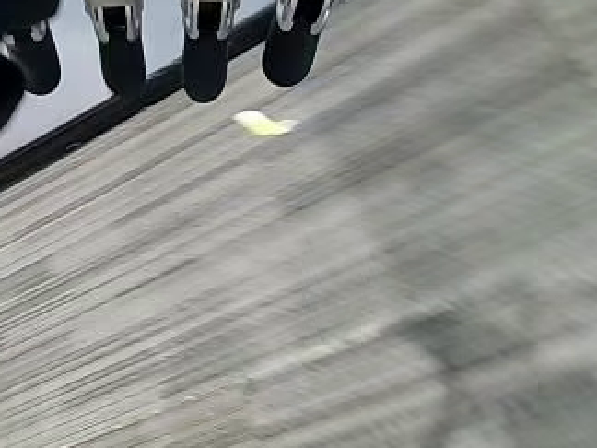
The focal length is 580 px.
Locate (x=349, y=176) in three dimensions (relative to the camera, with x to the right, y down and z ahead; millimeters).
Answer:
(52, -52, 666)

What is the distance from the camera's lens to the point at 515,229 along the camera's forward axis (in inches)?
24.22

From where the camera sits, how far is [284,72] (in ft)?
0.667

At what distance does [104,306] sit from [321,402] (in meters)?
0.279

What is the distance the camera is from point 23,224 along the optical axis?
2.424 feet

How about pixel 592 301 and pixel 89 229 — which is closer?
pixel 592 301

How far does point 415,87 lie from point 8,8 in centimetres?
65.2

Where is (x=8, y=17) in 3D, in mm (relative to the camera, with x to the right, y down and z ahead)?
(-31, -23, 58)

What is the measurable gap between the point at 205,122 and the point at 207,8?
22.56 inches

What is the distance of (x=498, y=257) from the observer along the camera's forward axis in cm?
61.2

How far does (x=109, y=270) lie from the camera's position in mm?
696

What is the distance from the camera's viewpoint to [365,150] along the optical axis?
670 mm

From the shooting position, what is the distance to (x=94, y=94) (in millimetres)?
671

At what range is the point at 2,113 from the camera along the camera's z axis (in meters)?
0.066

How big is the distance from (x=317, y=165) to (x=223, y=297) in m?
0.183

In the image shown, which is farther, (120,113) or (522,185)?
(120,113)

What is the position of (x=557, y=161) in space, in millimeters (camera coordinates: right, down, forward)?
(235, -59, 625)

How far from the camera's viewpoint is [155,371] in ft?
2.127

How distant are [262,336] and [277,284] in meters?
0.058

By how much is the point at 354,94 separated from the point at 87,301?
401 mm
